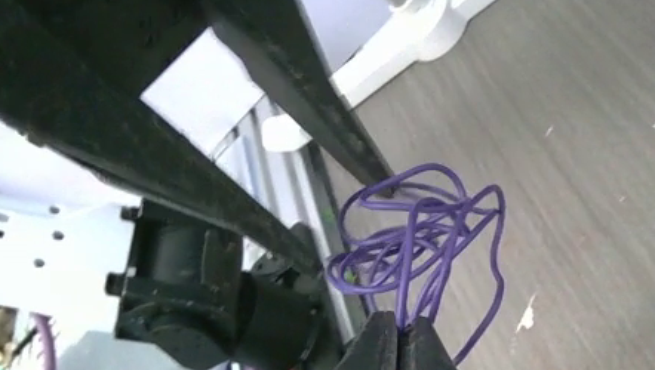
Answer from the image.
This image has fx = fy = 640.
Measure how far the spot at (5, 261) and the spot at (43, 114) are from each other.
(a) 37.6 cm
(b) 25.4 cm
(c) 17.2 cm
b
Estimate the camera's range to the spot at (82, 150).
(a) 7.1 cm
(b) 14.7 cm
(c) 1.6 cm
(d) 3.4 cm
b
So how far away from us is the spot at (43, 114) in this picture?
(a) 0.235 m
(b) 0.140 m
b
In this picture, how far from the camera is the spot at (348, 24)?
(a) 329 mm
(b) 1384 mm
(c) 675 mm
c
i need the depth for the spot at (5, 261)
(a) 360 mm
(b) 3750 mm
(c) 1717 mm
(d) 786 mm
a
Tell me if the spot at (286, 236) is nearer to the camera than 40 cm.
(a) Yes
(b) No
a
